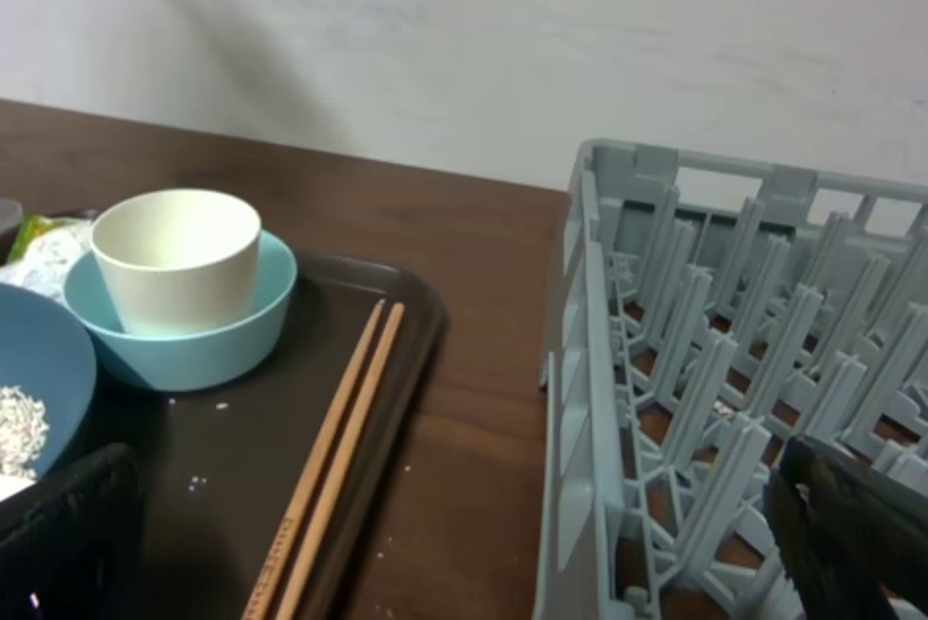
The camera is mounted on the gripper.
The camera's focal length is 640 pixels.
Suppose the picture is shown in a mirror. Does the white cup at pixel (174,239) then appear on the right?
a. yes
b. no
a
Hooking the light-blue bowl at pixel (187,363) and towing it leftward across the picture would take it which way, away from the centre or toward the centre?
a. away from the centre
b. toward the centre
a
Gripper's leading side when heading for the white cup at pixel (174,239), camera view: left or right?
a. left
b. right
a
